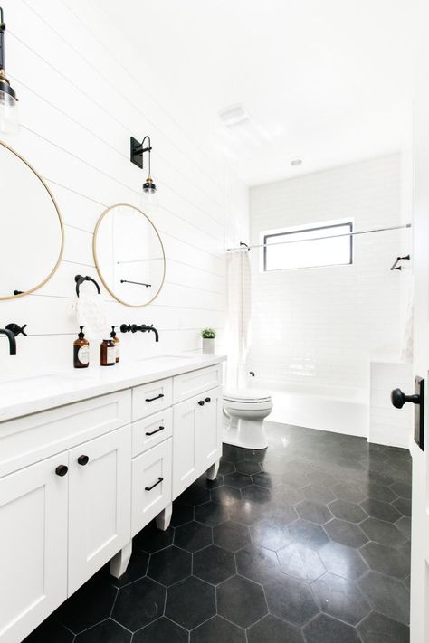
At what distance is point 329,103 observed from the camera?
247cm

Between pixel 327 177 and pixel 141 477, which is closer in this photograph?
pixel 141 477

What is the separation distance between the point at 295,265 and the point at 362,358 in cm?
138

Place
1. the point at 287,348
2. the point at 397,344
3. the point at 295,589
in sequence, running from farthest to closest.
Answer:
1. the point at 287,348
2. the point at 397,344
3. the point at 295,589

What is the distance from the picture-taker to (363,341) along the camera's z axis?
3346 millimetres

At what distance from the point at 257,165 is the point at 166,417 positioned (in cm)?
308

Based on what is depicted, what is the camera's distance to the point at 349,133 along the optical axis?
9.41 feet

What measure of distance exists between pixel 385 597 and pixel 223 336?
2328 mm

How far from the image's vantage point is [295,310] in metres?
3.72

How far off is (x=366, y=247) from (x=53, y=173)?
313cm

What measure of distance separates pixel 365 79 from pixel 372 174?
4.15ft

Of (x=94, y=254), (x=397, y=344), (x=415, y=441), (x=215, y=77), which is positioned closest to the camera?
(x=415, y=441)

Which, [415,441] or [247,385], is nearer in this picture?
[415,441]

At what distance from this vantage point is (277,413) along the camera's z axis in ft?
11.0

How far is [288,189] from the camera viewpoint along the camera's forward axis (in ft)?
12.4

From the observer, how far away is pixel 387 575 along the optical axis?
4.33 ft

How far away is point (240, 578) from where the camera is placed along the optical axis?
1.30 m

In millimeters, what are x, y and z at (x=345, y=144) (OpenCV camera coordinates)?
(1338, -1815, 3039)

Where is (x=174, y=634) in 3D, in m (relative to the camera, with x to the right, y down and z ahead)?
(-0.14, 1.12, 1.06)

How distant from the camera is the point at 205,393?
1878 millimetres

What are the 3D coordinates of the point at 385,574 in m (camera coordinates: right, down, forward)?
(0.76, 1.13, 1.32)

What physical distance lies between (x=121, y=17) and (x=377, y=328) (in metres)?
3.38
